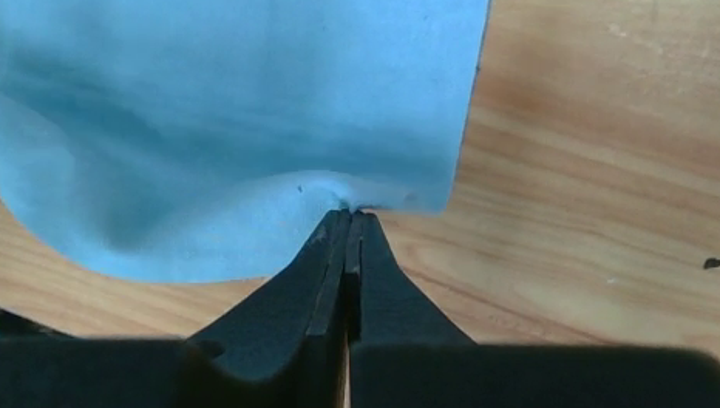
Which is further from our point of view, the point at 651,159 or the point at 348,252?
the point at 651,159

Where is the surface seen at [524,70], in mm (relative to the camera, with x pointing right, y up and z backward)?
(39, 32, -154)

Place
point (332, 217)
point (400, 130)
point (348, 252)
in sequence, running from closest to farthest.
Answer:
1. point (348, 252)
2. point (332, 217)
3. point (400, 130)

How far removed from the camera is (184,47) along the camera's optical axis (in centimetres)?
17.4

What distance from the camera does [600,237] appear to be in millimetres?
167

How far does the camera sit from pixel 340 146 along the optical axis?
6.81 inches

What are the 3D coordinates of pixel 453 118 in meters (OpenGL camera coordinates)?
(0.023, 0.021, -0.164)

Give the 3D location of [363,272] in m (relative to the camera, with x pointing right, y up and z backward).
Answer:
(0.001, -0.011, -0.106)

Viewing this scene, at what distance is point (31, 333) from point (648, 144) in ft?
0.679

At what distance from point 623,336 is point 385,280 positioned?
0.102 metres

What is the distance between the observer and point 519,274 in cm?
17.7

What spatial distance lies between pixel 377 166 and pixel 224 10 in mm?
56

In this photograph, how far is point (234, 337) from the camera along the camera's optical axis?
8.2cm

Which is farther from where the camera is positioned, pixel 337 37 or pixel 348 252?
pixel 337 37

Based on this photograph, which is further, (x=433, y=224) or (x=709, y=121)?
(x=433, y=224)

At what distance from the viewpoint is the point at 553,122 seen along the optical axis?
0.158 metres

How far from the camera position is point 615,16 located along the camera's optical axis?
0.144 meters

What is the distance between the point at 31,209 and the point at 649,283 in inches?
6.24

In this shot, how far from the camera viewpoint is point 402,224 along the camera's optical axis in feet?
0.590

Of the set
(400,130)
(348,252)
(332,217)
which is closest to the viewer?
(348,252)

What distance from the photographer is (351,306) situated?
0.321 feet

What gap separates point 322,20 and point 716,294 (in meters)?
0.120

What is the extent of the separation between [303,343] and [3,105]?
13.1 cm
